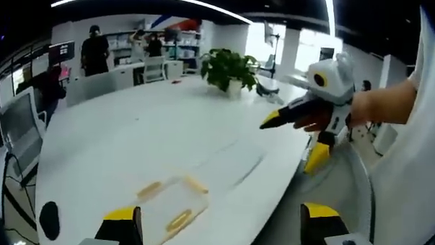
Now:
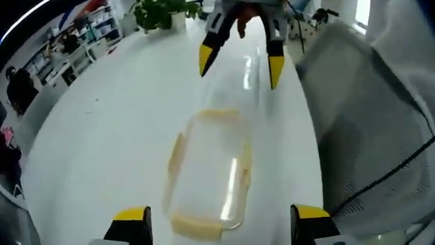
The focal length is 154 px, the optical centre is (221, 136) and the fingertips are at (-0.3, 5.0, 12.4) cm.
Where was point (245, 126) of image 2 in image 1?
[202, 203]
